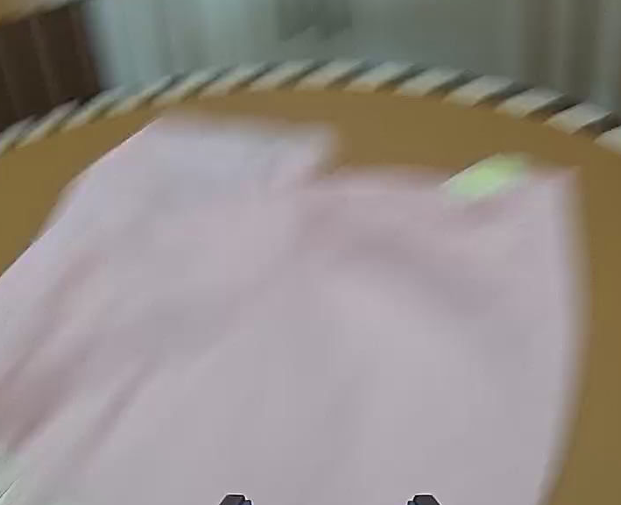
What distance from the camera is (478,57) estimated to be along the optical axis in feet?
3.58

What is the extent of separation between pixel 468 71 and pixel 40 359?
0.98 metres

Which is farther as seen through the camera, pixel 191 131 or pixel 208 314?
pixel 191 131

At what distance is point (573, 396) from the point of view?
0.27 metres

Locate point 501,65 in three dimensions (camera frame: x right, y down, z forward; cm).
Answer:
(33.0, -33.7, 108.7)

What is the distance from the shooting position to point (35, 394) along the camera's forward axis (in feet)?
0.97

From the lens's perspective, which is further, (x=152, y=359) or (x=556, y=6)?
(x=556, y=6)

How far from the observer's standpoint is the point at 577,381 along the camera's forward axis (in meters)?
0.27

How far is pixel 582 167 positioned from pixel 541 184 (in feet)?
0.16

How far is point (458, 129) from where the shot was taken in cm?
46.3

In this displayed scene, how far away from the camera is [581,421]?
257mm

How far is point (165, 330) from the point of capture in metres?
0.32

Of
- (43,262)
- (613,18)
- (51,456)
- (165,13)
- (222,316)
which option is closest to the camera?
(51,456)

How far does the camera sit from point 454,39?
1082 millimetres

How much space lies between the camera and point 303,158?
440 mm

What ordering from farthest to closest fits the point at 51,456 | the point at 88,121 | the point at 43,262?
the point at 88,121
the point at 43,262
the point at 51,456

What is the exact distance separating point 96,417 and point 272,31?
3.260ft

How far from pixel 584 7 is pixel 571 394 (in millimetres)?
688

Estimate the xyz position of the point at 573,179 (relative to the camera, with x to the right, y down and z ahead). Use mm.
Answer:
(170, -52, 402)

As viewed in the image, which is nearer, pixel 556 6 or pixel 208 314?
pixel 208 314

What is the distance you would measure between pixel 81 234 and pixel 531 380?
0.28 m

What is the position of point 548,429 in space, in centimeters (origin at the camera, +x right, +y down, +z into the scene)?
(9.8, 7.0, 24.7)

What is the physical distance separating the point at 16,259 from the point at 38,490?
188 mm
